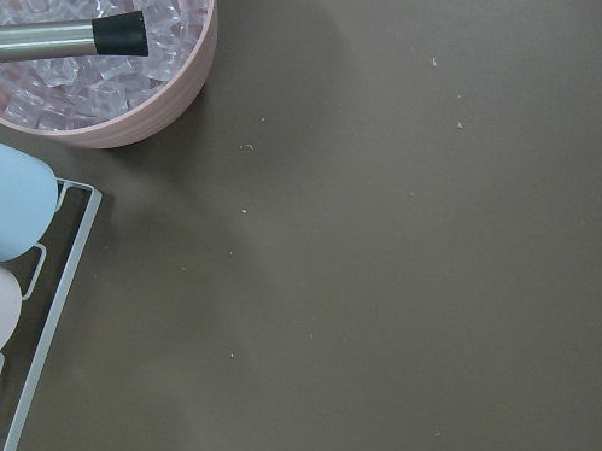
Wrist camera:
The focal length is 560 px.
Query: The spot at (407, 238) — depth in inches?
Result: 16.6 inches
Query: Using depth, how far is the spot at (407, 238) from the pink ice bowl at (124, 94) in inches?
Result: 9.5 inches
Query: Depth reading at the spot at (461, 210) in inches?
Result: 16.6 inches
Query: camera to the pink ice bowl at (124, 94) distance pls
Use inches.
Result: 16.8 inches
Query: In three-dimensional space, how far apart are the spot at (258, 417) and the spot at (146, 328) in inches?
Result: 4.3 inches
Query: What's the distance from my viewpoint to the spot at (258, 417) in inches?
Result: 15.7 inches
Query: What is the distance between the camera and the spot at (146, 328) in inches?
Result: 16.8 inches
